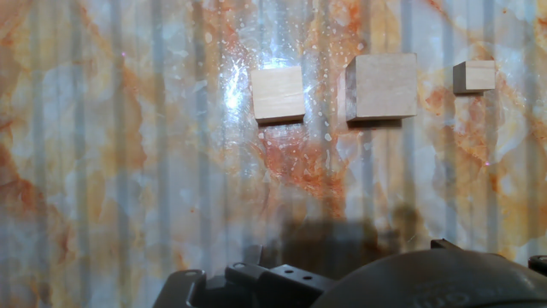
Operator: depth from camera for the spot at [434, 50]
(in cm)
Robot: 42.4 cm
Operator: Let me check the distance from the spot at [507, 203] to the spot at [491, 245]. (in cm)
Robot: 5.0 cm
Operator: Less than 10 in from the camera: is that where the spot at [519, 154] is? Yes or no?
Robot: no
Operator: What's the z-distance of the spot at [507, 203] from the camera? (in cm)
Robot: 42.8 cm
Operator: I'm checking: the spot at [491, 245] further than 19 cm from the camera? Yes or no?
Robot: yes
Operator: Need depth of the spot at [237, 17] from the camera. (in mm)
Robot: 424 mm
